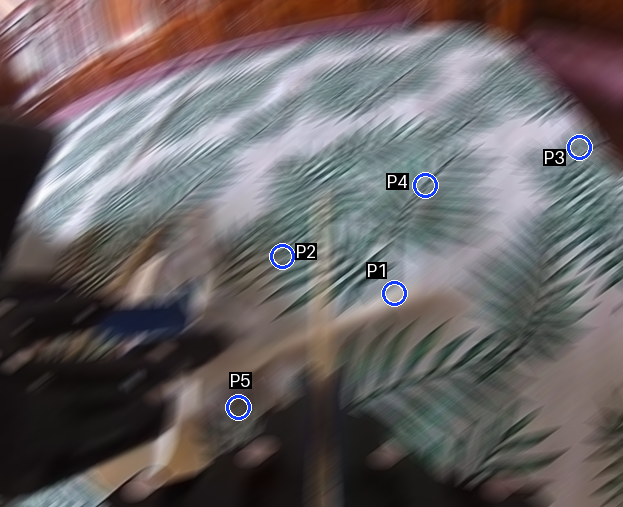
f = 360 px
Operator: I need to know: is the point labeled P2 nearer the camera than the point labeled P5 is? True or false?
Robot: false
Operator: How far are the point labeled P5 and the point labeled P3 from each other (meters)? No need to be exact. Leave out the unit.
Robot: 0.34
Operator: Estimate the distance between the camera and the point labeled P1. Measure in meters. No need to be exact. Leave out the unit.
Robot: 0.20
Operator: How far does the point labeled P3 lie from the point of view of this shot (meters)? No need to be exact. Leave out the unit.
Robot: 0.25
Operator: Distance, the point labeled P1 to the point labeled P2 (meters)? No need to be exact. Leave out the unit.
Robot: 0.08
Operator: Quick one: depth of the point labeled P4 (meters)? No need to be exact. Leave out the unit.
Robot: 0.25
